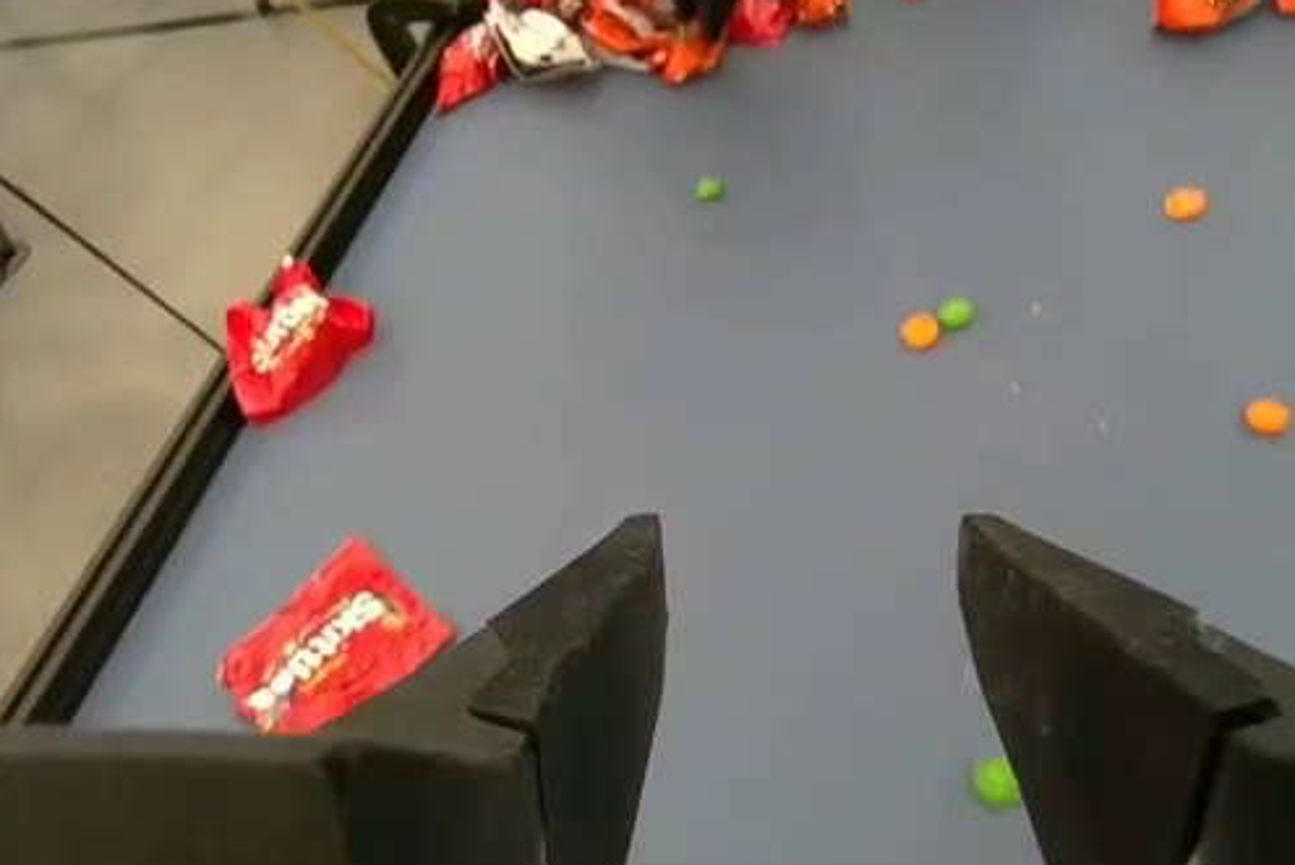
Query: What's the grasp width for the red wrapper at x=296, y=335? In centimetres, please. Answer in JSON.
Result: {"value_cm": 6.7}
Query: How far back from the lens is the red wrapper at x=296, y=335? In centimetres, please. Answer in JSON.
Result: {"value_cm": 42.3}
